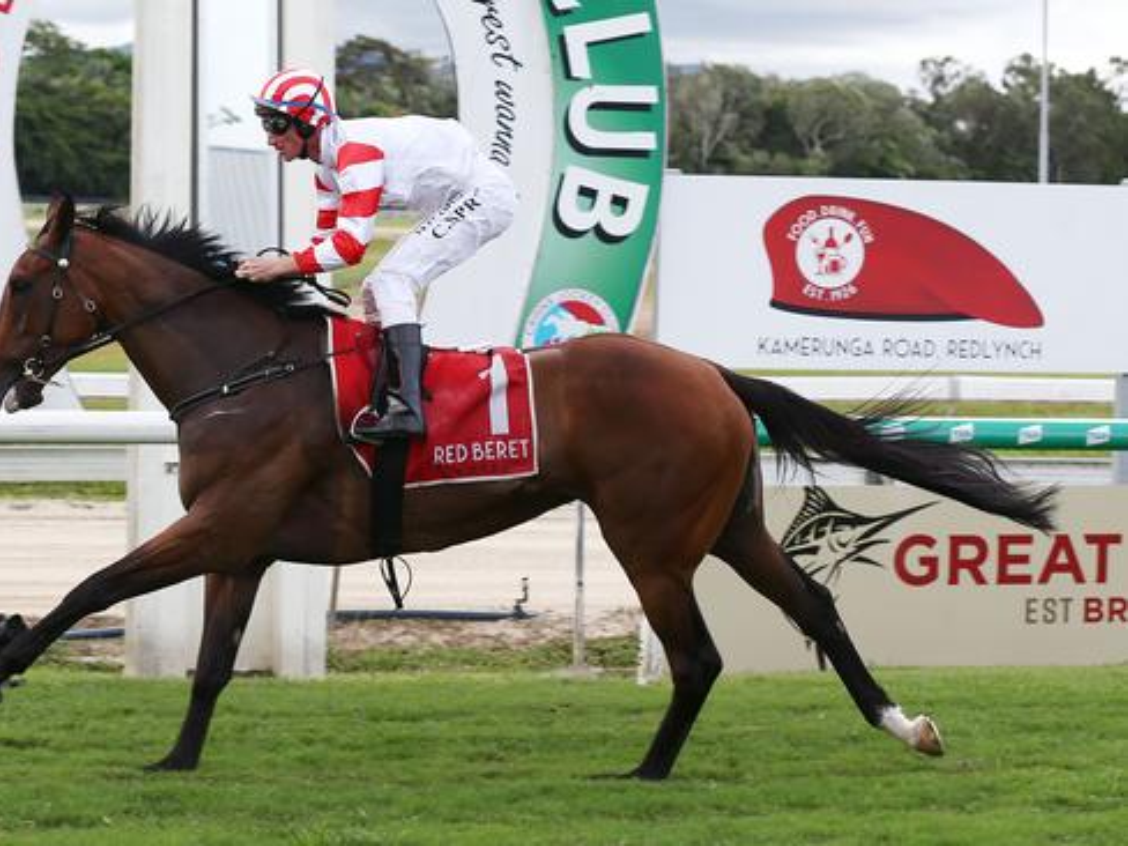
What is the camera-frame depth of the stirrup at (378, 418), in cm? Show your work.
Opposite edges: (349, 425), (426, 415)
True size across the line of sight ≈ 19.5 cm
Apparent size = sqrt((426 - 349)^2 + (425 - 415)^2) = 78 px
Focal length ≈ 4600 px
Depth = focal length * true size / apparent size = 4600 * 19.5 / 78 = 1150.0 cm
